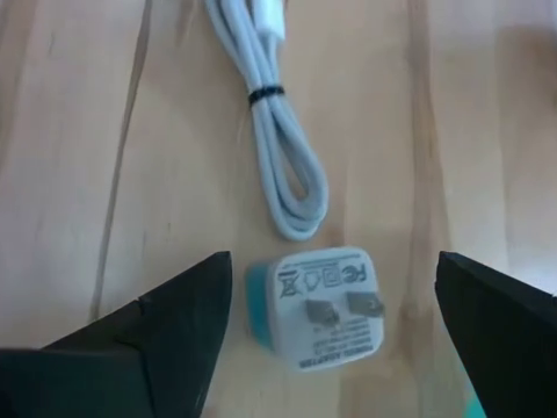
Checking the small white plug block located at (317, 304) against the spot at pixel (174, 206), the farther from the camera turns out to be the spot at pixel (174, 206).
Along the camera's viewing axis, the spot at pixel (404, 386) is fifteen centimetres out.
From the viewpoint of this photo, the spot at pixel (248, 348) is thirteen centimetres away.
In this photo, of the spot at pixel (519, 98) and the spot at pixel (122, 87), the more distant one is the spot at pixel (519, 98).
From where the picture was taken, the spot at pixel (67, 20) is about fourteen centimetres away.
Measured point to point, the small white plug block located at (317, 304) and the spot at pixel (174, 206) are six centimetres apart.
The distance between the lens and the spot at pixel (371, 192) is sixteen centimetres.
